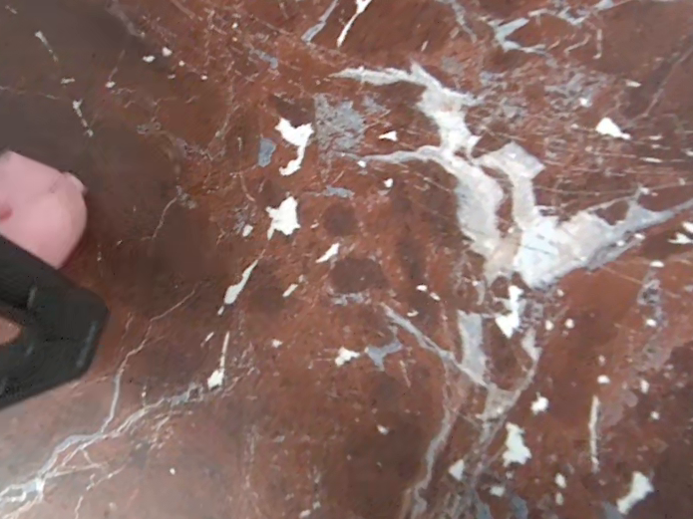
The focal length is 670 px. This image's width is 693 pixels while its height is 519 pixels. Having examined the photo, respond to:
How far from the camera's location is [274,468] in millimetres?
179

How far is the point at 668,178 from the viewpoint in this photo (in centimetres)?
19.8

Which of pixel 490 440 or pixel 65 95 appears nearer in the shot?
pixel 490 440

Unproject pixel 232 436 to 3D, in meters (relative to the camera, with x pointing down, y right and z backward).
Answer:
(0.044, -0.031, -0.180)

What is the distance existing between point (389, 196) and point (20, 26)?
0.135 m

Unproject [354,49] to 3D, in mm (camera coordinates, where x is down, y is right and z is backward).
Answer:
(-61, 1, -208)

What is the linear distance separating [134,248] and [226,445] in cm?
5.9

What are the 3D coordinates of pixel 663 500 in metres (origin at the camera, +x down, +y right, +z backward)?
(0.053, 0.074, -0.178)

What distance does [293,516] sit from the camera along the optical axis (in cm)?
17.6

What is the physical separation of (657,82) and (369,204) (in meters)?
0.089

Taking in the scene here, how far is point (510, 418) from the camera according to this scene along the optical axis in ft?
0.598

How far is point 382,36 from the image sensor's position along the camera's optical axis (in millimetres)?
209

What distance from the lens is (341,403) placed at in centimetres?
18.3

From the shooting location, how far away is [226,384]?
0.183 meters

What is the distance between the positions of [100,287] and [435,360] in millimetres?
96

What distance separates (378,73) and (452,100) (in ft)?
0.076

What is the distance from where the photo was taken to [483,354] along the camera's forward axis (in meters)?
0.186

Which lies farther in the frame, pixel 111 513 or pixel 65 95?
pixel 65 95

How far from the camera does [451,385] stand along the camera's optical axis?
18.4 centimetres

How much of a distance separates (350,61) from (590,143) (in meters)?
0.073
